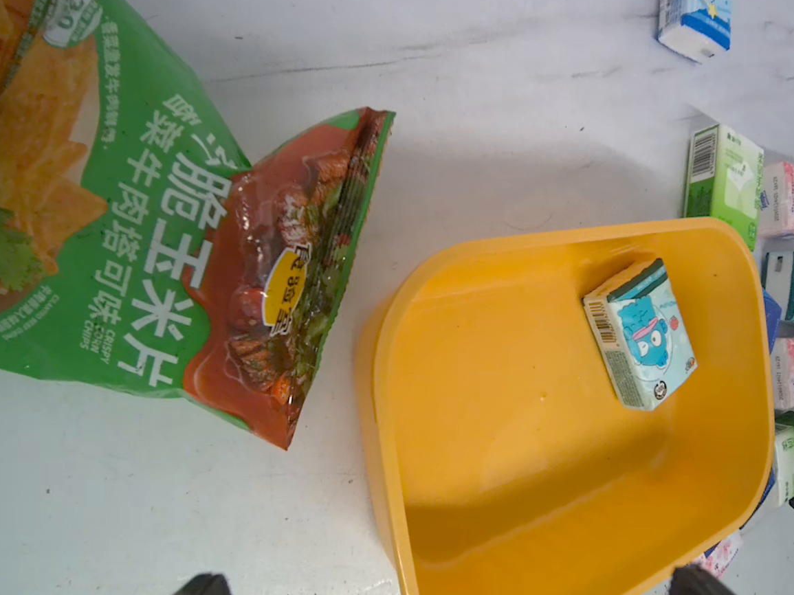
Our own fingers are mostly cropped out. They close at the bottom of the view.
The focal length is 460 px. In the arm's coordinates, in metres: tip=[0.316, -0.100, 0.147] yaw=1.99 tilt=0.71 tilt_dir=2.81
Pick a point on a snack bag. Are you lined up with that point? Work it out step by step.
Snack bag: at (81, 244)
Going straight down, the gripper lands at: (290, 454)
Error right in the picture ≈ -0.070 m
Error up in the picture ≈ 0.075 m
Picture right, in the arm's axes = (cos(yaw), sin(yaw)) = (cos(1.99), sin(1.99)) = (-0.407, 0.913)
Picture up, in the arm's axes = (-sin(yaw), cos(yaw)) = (-0.913, -0.407)
Move = error right · picture right + error up · picture up = -0.070 · (-0.407, 0.913) + 0.075 · (-0.913, -0.407) = (-0.040, -0.094) m
New position = tip + move = (0.316, -0.100) + (-0.040, -0.094) = (0.276, -0.194) m
Length of the move = √((-0.040)² + (-0.094)²) = 0.102 m
Lined up (within 0.02 m)? 0.102 ≥ 0.02, so no
